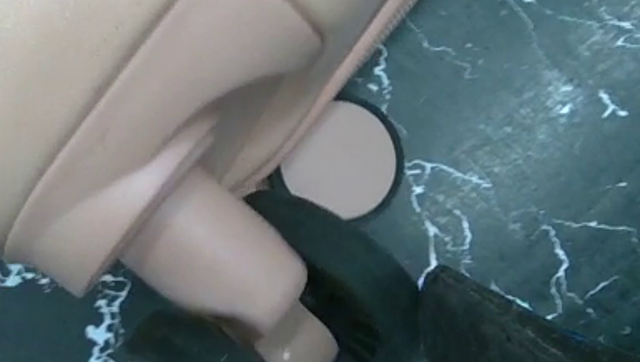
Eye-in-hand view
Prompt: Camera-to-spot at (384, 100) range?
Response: I'd say 0.335 m.

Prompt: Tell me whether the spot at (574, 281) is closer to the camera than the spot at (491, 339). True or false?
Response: false

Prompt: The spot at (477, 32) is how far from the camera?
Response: Approximately 0.334 m.

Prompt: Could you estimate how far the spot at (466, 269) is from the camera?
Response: The depth is 0.347 m.

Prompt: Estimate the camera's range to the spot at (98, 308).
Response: Its depth is about 0.339 m.

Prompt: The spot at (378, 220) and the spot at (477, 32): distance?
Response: approx 0.095 m

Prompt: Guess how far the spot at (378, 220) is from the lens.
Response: The depth is 0.341 m.

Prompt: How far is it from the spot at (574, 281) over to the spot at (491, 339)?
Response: About 0.250 m apart.

